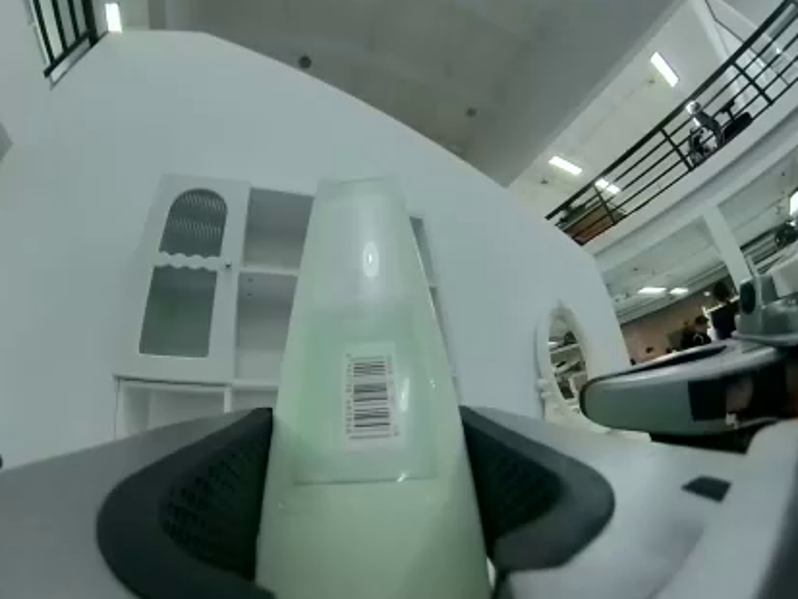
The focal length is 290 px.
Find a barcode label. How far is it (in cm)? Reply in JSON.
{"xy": [370, 373], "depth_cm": 8.6}
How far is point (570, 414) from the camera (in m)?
1.207
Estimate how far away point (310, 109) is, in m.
1.703
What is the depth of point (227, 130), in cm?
137.7
